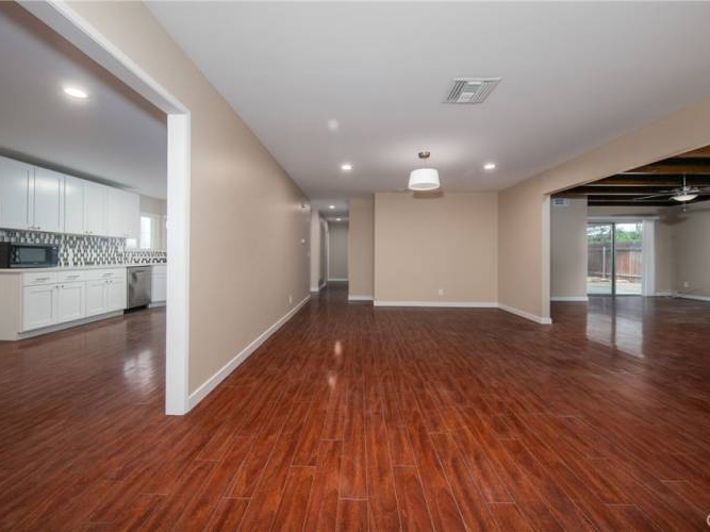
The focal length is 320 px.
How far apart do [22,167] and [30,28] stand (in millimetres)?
3615

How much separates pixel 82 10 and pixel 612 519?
3235 millimetres

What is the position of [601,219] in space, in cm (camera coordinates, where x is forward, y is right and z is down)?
(904, 716, -134)

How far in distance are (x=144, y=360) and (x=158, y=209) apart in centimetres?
560

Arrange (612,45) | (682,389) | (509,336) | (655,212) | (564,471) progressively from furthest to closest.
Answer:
(655,212) → (509,336) → (682,389) → (612,45) → (564,471)

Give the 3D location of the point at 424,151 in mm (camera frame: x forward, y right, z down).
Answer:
(4383, 967, -1585)

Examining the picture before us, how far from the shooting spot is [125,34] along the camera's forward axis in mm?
1738

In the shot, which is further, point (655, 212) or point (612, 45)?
point (655, 212)

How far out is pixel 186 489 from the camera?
1.57 metres

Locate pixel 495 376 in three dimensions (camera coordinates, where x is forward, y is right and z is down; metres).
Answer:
(3.05, 1.37, 1.06)

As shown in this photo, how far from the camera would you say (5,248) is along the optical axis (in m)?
4.42

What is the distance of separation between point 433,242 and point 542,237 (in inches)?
92.1

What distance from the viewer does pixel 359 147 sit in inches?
166

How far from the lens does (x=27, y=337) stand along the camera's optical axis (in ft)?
14.9

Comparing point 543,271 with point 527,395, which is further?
point 543,271

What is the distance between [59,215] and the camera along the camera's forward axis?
512 centimetres

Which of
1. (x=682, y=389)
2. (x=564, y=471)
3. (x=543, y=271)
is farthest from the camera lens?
(x=543, y=271)

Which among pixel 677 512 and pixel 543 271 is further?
pixel 543 271

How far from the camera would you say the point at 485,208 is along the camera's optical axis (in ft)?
23.7

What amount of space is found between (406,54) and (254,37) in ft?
3.45

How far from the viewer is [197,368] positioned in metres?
2.51

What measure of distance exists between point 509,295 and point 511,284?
0.82 feet

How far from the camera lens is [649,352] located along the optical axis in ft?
12.4
